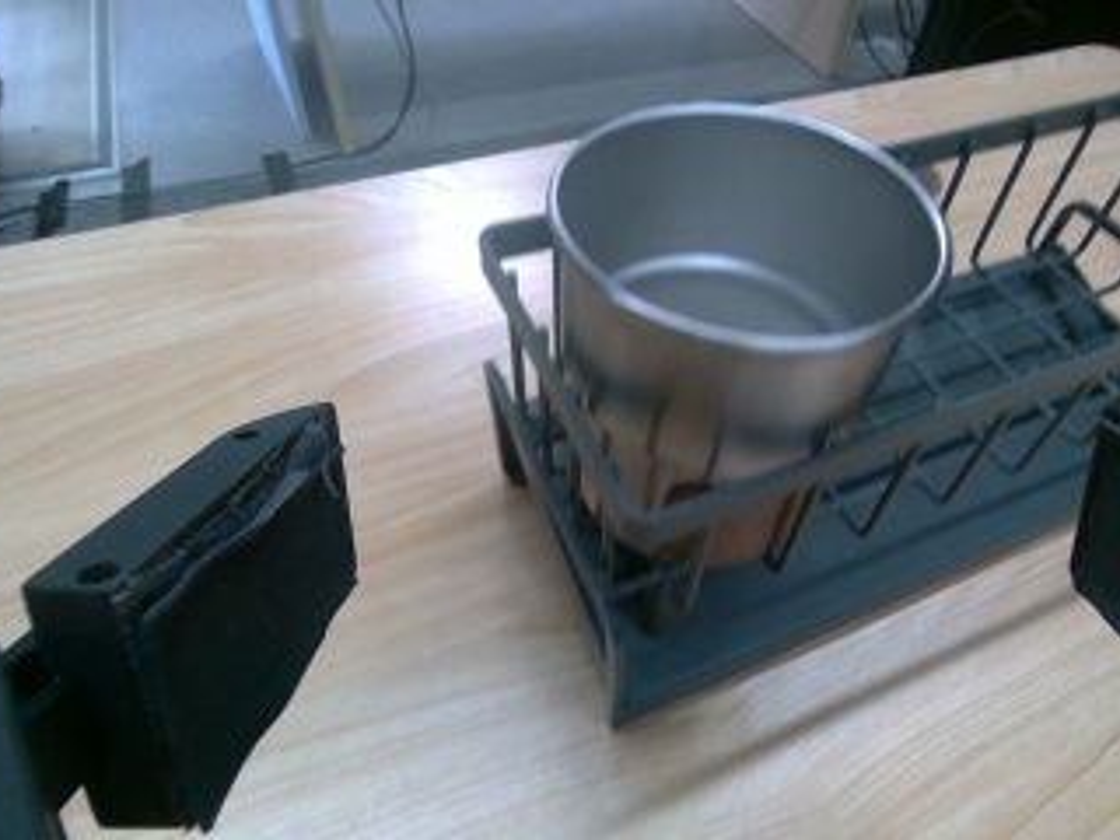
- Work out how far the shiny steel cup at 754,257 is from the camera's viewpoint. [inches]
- It's 7.6 inches away.
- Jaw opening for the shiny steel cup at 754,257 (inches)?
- I'd put it at 3.3 inches.
